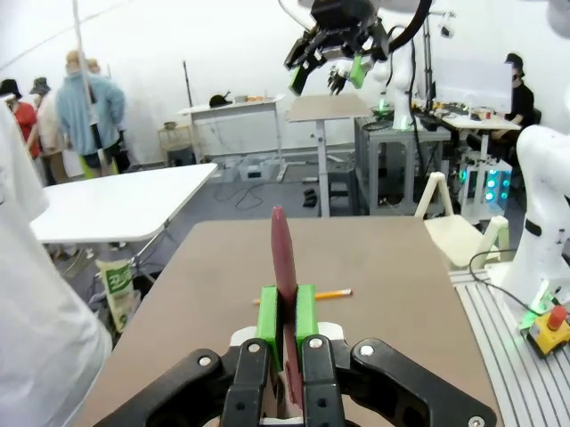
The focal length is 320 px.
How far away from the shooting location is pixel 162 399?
0.083 meters

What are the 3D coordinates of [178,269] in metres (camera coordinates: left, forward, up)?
(0.238, 0.683, -0.106)

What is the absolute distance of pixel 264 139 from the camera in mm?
4216

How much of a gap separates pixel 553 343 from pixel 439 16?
9.416 ft

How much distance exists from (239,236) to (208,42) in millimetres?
3891

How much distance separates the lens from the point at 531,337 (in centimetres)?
51.7

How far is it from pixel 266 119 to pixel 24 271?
12.905 ft

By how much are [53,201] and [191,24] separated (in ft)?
11.307

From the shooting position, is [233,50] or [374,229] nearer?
[374,229]

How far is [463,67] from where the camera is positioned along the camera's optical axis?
193.7 cm

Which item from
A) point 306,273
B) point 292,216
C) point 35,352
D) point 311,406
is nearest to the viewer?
point 311,406

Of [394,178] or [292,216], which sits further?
[292,216]

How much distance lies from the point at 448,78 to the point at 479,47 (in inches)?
80.31

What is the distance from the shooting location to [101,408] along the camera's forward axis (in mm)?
371

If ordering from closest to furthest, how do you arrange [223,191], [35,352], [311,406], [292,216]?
[311,406] < [35,352] < [292,216] < [223,191]

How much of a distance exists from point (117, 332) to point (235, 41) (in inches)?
142.38

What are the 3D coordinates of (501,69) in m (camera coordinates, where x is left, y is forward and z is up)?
(-1.502, 1.719, 1.055)

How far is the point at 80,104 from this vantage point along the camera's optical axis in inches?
83.04

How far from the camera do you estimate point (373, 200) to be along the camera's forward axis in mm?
2280

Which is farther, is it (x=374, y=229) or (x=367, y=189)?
(x=367, y=189)

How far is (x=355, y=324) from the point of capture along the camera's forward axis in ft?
1.635

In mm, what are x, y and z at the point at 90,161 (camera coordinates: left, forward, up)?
(1734, 2468, 529)

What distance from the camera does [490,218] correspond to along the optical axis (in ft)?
7.229
